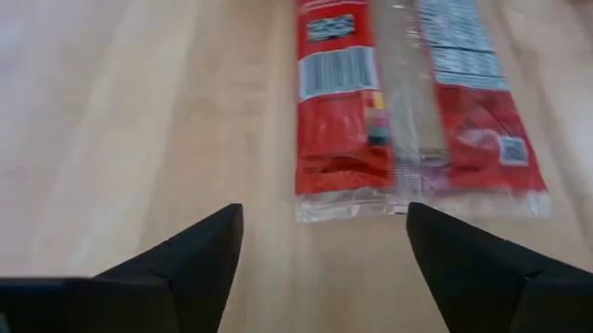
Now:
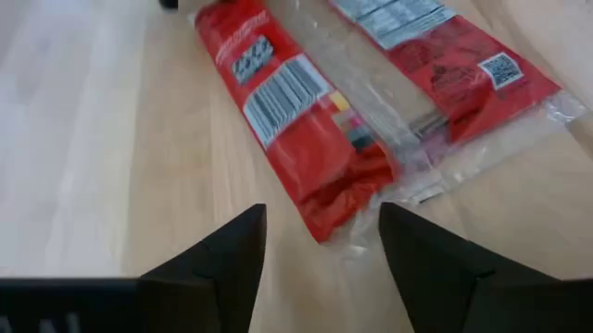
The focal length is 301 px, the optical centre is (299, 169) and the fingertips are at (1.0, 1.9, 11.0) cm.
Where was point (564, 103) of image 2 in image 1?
[542, 201]
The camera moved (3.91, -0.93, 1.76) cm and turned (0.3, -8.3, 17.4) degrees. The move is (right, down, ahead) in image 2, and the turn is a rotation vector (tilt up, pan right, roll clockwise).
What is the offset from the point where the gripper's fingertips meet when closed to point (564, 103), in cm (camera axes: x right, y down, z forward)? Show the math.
In image 1: (542, 201)
Lens distortion: small
Corrected for the turn = (542, 201) rotated by (-0.3, 8.3, -17.4) degrees = (622, 115)
Disparity in x = 622 - 564 = 58 px
Pixels from centre = 622 - 299 = 323 px
Depth = (focal length * move right - pixels from centre * move ahead) / disparity = (301 * 3.91 - 323 * 1.76) / 58 = (1176.91 - 568.48) / 58 = 608.43 / 58 = 10.5 cm
Right of the camera ≈ 9.4 cm
Down from the camera ≈ -2.4 cm
Offset = (right, down, depth) - fingertips = (9.4, -2.4, 10.5) - (1.0, 1.9, 11.0) = (8.4, -4.3, -0.5) cm
Between the fingers? no
